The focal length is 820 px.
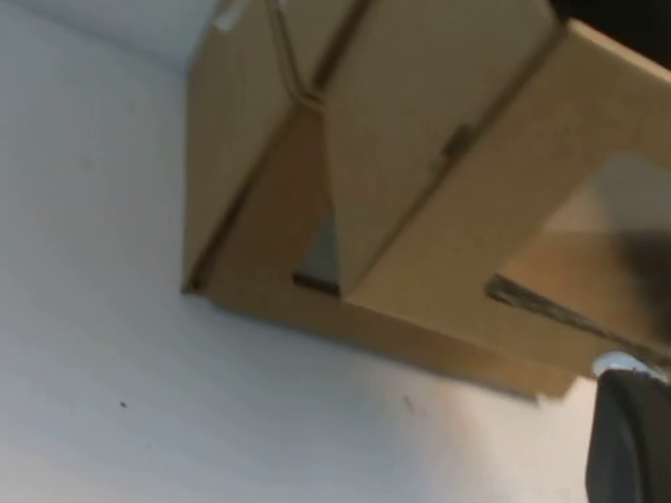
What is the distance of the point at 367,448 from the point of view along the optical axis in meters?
0.44

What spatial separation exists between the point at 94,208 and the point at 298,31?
0.16 meters

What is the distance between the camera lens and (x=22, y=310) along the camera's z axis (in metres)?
0.40

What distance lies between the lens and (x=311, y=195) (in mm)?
433

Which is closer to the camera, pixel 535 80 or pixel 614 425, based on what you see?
pixel 614 425

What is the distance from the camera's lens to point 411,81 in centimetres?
30.8

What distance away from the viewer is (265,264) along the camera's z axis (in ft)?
1.49

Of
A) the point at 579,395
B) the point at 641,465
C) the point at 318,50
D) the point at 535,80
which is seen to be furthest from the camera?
the point at 579,395

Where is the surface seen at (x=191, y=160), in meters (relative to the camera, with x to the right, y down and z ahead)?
(-0.098, -0.062, 0.558)

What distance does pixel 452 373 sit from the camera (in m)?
0.53

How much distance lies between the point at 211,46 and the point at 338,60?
270 mm

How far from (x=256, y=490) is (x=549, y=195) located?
199 millimetres

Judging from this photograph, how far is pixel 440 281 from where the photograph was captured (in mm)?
300

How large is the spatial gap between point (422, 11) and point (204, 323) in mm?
218

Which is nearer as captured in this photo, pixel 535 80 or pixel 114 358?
pixel 535 80

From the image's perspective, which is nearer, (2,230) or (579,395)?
(2,230)

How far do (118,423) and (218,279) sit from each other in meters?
0.11

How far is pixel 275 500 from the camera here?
0.38 m

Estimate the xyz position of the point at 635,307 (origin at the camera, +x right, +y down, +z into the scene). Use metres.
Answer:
(0.120, 0.023, 0.329)

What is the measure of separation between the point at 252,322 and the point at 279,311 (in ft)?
0.06

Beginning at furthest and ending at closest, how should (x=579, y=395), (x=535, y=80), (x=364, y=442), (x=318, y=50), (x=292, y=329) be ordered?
(x=579, y=395)
(x=292, y=329)
(x=364, y=442)
(x=318, y=50)
(x=535, y=80)

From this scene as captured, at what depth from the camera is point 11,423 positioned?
1.129 ft

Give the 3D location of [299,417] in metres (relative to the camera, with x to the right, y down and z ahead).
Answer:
(-0.019, 0.088, 0.432)
